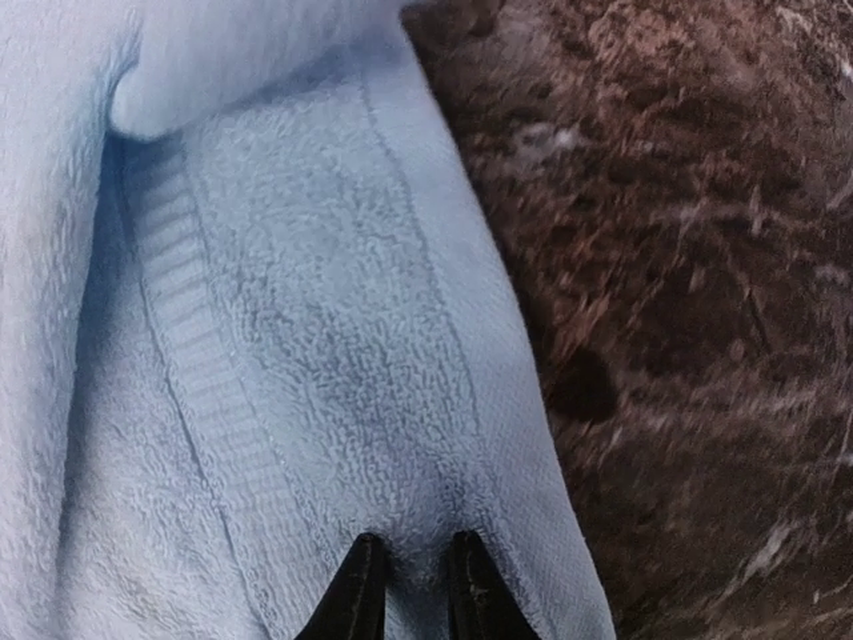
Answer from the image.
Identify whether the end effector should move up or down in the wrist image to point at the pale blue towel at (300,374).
up
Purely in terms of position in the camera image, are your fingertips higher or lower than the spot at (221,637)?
higher
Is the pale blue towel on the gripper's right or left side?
left
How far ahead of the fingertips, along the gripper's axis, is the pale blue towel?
about 17 millimetres
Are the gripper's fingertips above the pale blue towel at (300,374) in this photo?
no
